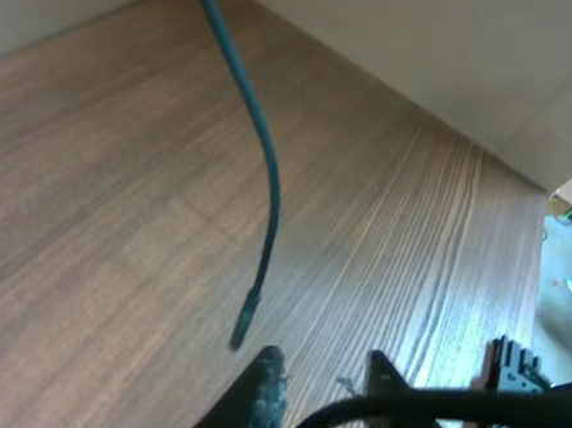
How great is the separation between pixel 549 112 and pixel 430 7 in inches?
10.74

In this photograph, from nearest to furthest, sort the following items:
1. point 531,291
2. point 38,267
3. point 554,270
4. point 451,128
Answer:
point 38,267, point 531,291, point 451,128, point 554,270

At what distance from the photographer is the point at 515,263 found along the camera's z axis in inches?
24.80

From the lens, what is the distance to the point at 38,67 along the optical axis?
22.63 inches

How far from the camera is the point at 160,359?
1.349 ft

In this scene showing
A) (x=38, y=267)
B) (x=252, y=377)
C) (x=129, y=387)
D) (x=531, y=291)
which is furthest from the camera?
(x=531, y=291)

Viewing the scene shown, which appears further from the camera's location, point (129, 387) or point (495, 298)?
point (495, 298)

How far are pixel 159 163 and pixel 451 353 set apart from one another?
43.7 cm

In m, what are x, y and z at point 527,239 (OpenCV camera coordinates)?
(0.410, 0.043, 0.671)

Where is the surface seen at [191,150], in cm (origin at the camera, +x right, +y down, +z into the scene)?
(-12.3, -8.4, 57.1)

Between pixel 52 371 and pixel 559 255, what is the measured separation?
87.90 inches

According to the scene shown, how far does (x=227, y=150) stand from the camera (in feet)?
1.93

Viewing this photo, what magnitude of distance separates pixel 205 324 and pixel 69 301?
5.12 inches

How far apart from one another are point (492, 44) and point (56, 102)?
648mm

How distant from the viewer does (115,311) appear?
42.5cm

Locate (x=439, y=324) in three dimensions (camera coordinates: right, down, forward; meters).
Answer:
(0.199, 0.143, 0.523)

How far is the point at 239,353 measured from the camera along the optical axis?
1.423 ft

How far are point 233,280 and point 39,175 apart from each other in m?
0.24

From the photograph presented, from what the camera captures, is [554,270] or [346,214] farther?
[554,270]

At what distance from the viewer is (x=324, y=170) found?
621mm

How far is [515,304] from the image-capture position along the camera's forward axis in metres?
0.58

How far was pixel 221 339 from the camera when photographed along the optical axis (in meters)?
0.44

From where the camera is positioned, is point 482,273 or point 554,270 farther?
point 554,270
